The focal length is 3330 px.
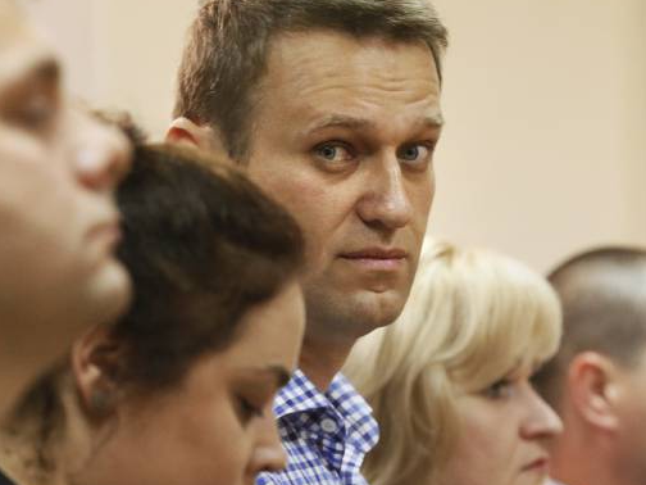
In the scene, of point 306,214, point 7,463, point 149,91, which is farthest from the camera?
point 149,91

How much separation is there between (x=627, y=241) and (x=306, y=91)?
5.06 metres

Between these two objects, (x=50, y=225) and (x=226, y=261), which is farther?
(x=226, y=261)

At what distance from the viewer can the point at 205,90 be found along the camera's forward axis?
4.47 meters

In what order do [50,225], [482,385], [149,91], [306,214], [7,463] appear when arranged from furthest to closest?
[149,91] → [482,385] → [306,214] → [7,463] → [50,225]

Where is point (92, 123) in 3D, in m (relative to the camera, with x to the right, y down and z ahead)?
(-0.16, -0.08, 2.30)

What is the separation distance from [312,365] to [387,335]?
3.75 ft

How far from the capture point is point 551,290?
5523 millimetres

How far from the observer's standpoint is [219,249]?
118 inches

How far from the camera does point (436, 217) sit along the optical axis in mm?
8640

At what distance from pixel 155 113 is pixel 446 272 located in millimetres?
2114

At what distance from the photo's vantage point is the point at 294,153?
4.27 metres

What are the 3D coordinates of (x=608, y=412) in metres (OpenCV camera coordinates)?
(0.53, 0.32, 6.20)

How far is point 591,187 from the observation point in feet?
30.0

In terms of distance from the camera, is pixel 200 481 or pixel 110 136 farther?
pixel 200 481

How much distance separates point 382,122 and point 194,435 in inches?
50.9

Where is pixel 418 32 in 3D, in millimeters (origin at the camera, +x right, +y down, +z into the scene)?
(129, -284, 4512)

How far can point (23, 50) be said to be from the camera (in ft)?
7.09

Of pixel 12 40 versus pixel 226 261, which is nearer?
pixel 12 40

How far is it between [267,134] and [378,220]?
21 cm

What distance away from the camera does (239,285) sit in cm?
302

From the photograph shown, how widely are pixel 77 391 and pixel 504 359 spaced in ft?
8.16

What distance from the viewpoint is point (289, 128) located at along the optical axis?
4293 mm
